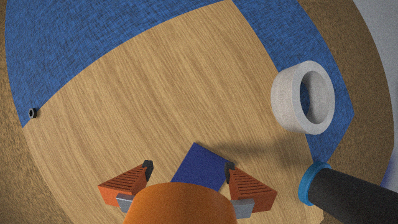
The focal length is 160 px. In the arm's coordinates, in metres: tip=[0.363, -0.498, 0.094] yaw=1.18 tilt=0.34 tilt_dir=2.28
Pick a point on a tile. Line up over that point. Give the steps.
Tile: pixel (201, 168)
Where the gripper would land: (184, 152)
Error right in the image ≈ 0.022 m
Error up in the image ≈ -0.021 m
Image right, in the arm's axes = (cos(yaw), sin(yaw)) = (cos(1.18), sin(1.18)) = (0.381, 0.925)
Image up, in the arm's axes = (-sin(yaw), cos(yaw)) = (-0.925, 0.381)
Move = error right · image right + error up · image up = 0.022 · (0.381, 0.925) + (-0.021) · (-0.925, 0.381) = (0.028, 0.012) m
Target = tip + move = (0.363, -0.498) + (0.028, 0.012) = (0.391, -0.486) m
Length of the move = √(0.028² + 0.012²) = 0.030 m
Lined up already (within 0.02 m)? 0.030 ≥ 0.02, so no
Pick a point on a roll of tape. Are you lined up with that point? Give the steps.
Roll of tape: pixel (290, 101)
Where the gripper would land: (184, 152)
Error right in the image ≈ 0.126 m
Error up in the image ≈ 0.067 m
Image right, in the arm's axes = (cos(yaw), sin(yaw)) = (cos(1.18), sin(1.18)) = (0.381, 0.925)
Image up, in the arm's axes = (-sin(yaw), cos(yaw)) = (-0.925, 0.381)
Move = error right · image right + error up · image up = 0.126 · (0.381, 0.925) + 0.067 · (-0.925, 0.381) = (-0.014, 0.142) m
Target = tip + move = (0.363, -0.498) + (-0.014, 0.142) = (0.349, -0.356) m
Length of the move = √((-0.014)² + 0.142²) = 0.143 m
Lined up (within 0.02 m)? 0.143 ≥ 0.02, so no
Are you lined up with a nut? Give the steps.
Nut: pixel (31, 112)
Where the gripper would land: (184, 152)
Error right in the image ≈ -0.260 m
Error up in the image ≈ 0.046 m
Image right, in the arm's axes = (cos(yaw), sin(yaw)) = (cos(1.18), sin(1.18)) = (0.381, 0.925)
Image up, in the arm's axes = (-sin(yaw), cos(yaw)) = (-0.925, 0.381)
Move = error right · image right + error up · image up = -0.260 · (0.381, 0.925) + 0.046 · (-0.925, 0.381) = (-0.142, -0.223) m
Target = tip + move = (0.363, -0.498) + (-0.142, -0.223) = (0.221, -0.721) m
Length of the move = √((-0.142)² + (-0.223)²) = 0.264 m
Lined up (within 0.02 m)? 0.264 ≥ 0.02, so no
